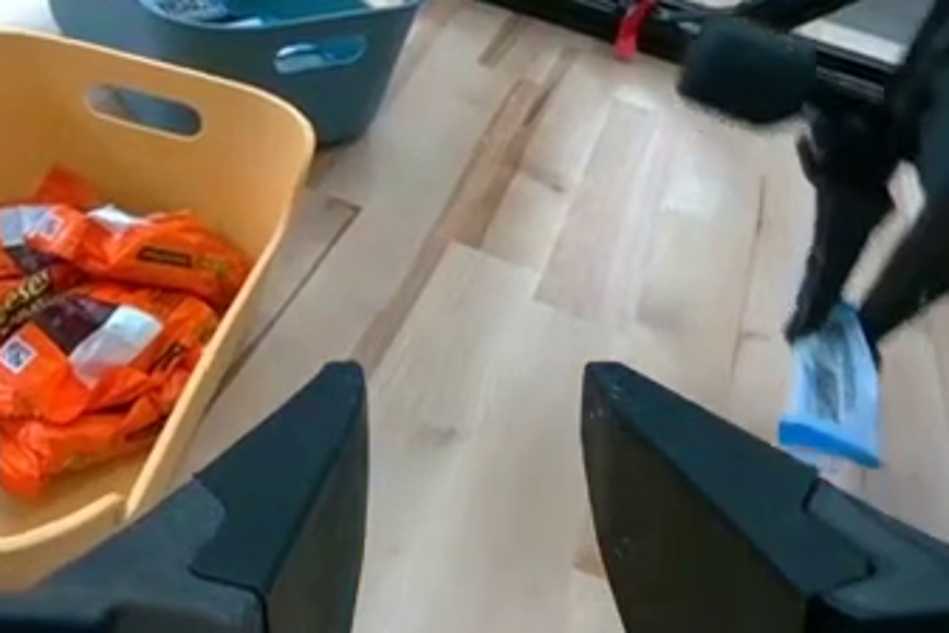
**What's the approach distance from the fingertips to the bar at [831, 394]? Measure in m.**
About 0.182 meters, forward only.

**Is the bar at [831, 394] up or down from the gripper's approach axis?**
Move the gripper down.

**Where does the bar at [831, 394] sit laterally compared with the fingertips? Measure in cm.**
14.0 centimeters to the right, roughly.

